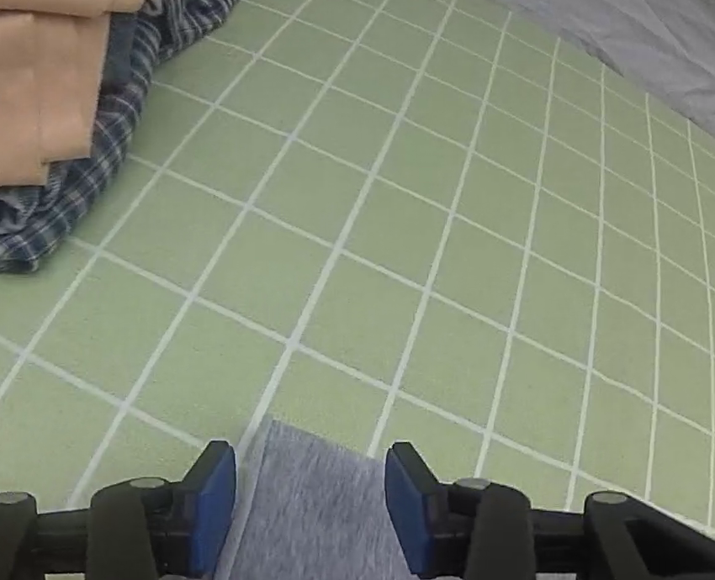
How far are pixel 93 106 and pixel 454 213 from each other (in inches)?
6.41

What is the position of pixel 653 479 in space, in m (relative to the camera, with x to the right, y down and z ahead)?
(0.127, 0.079, 0.238)

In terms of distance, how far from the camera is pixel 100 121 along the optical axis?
21.8 centimetres

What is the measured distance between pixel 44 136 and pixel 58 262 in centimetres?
4.8

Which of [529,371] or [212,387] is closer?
[212,387]

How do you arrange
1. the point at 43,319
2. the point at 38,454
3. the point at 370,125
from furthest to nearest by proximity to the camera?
the point at 370,125, the point at 43,319, the point at 38,454

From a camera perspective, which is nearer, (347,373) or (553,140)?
(347,373)

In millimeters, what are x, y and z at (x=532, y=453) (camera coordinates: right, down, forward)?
(68, 62, 228)

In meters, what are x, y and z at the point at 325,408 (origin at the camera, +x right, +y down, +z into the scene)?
(-0.011, 0.041, 0.213)

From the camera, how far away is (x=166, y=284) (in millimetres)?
220

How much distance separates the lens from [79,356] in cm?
19.5

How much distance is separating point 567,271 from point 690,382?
8.4 cm

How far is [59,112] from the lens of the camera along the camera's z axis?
19.0 centimetres

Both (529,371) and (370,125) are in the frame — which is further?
(370,125)

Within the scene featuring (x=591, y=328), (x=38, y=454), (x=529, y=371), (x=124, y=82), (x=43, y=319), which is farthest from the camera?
(x=591, y=328)

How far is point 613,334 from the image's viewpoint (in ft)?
0.902

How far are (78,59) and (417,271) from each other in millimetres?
156

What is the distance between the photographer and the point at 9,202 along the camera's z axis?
187 mm

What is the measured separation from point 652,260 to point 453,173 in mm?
121

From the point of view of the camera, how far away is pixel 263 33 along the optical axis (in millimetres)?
320

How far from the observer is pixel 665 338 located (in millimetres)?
286

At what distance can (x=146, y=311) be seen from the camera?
0.211m

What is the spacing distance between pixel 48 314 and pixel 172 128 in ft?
0.346
